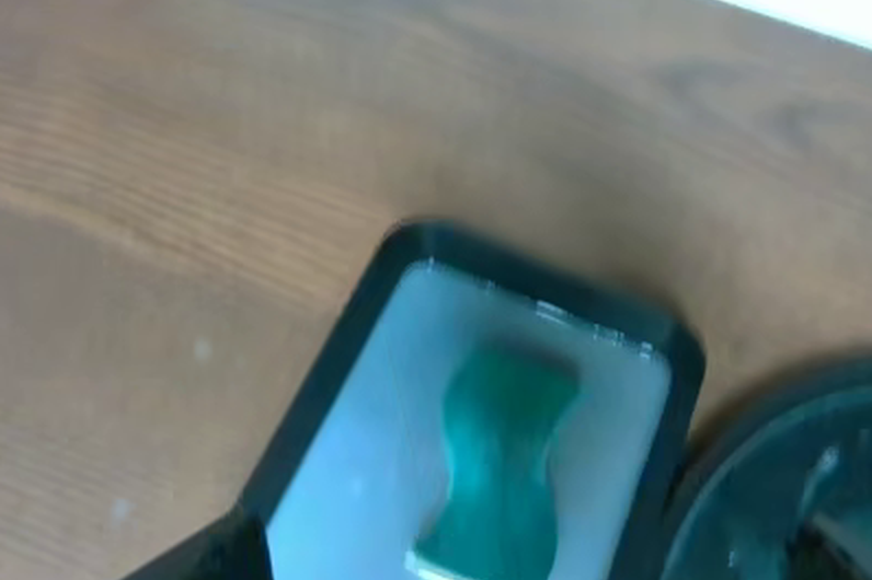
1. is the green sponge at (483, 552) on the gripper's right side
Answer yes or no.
No.
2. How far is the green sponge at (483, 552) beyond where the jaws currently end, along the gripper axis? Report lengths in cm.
17.9 cm.
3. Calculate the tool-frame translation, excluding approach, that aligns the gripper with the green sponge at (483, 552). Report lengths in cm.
2.1 cm left, then 18.5 cm down.
